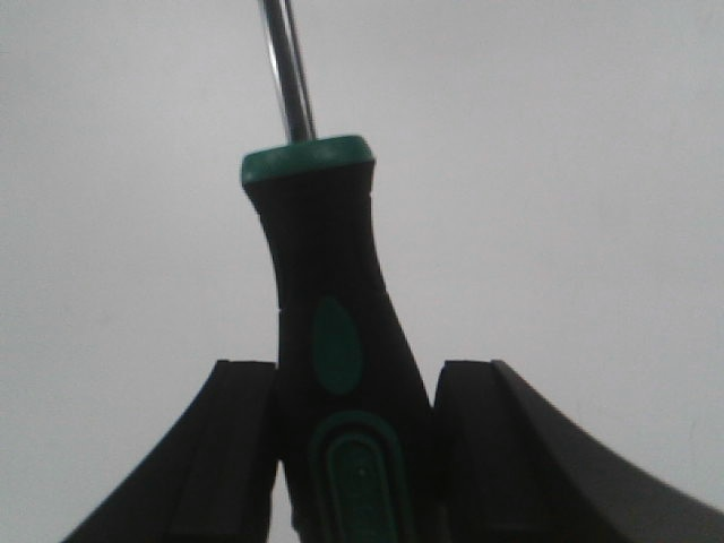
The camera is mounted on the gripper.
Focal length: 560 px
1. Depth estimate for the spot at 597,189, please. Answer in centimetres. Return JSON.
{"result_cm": 30.5}
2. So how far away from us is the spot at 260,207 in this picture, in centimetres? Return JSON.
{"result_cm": 10.0}
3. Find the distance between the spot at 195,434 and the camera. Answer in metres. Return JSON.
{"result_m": 0.087}
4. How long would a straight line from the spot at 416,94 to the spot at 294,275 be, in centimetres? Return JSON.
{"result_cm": 26.4}
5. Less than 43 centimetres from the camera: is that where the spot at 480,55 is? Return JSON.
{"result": true}
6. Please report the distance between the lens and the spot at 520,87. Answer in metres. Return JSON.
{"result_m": 0.326}
